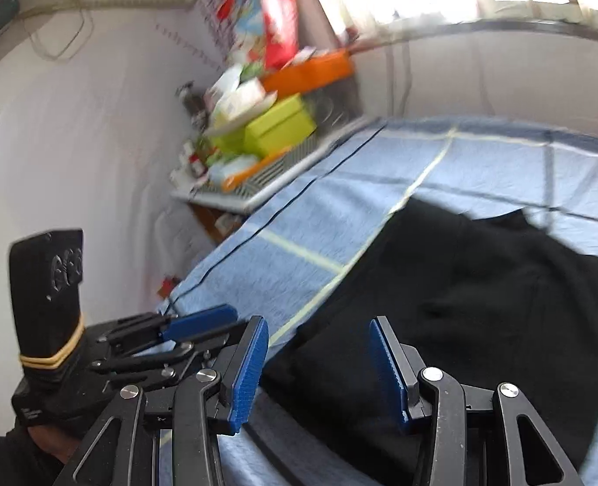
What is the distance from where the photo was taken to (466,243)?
0.580ft

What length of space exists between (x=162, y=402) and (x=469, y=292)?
0.18 metres

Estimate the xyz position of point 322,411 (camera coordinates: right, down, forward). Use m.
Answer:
(0.013, 0.105, 0.144)

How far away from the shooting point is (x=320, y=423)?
142 millimetres

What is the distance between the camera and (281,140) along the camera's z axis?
0.57 meters

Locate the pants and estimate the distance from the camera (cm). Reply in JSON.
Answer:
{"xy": [471, 311], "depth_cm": 13.9}

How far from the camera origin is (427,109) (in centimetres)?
58.1

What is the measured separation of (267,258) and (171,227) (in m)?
0.93

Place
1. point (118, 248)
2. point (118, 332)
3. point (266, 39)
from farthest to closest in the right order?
point (118, 248)
point (266, 39)
point (118, 332)

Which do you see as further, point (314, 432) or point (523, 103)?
point (523, 103)

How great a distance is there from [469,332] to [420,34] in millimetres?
666

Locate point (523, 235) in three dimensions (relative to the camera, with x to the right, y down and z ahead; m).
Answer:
(0.179, -0.009, 0.160)

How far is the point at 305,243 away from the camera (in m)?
0.31

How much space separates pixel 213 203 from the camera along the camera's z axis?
0.65 meters

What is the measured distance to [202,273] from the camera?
1.129 ft

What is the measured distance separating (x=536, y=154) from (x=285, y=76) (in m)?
0.58

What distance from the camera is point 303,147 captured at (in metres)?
0.58

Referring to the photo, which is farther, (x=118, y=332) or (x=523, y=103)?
(x=523, y=103)
